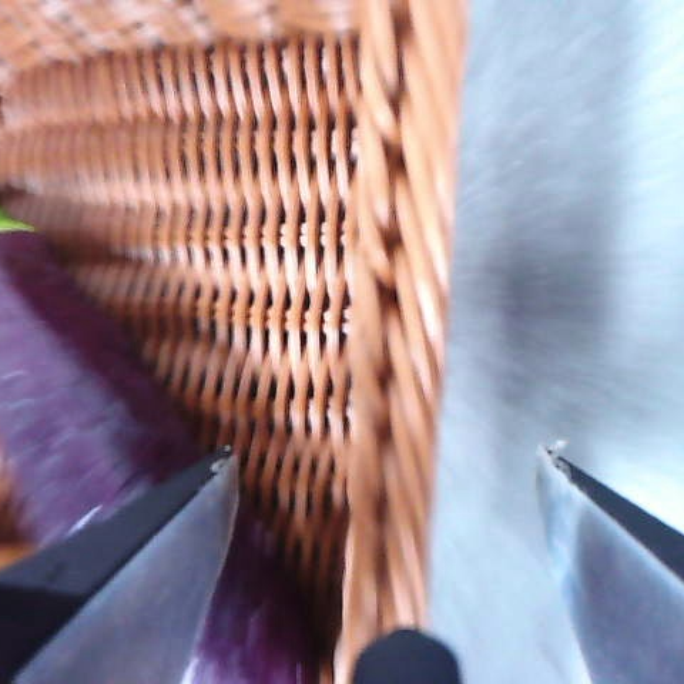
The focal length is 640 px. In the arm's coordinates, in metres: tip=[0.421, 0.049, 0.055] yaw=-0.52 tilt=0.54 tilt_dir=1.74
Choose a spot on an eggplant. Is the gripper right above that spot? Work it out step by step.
Eggplant: at (59, 386)
Spot straight below the gripper: (398, 464)
Error right in the image: about -0.074 m
Error up in the image: about 0.015 m
Image right, in the arm's axes = (cos(yaw), sin(yaw)) = (cos(-0.52), sin(-0.52)) = (0.868, -0.497)
Image up, in the arm's axes = (-sin(yaw), cos(yaw)) = (0.497, 0.868)
Move = error right * image right + error up * image up = -0.074 * (0.868, -0.497) + 0.015 * (0.497, 0.868) = (-0.057, 0.050) m
Target = tip + move = (0.421, 0.049) + (-0.057, 0.050) = (0.364, 0.099) m
Length of the move = sqrt((-0.057)^2 + 0.050^2) = 0.076 m
Lined up (within 0.02 m)? 0.076 >= 0.02, so no
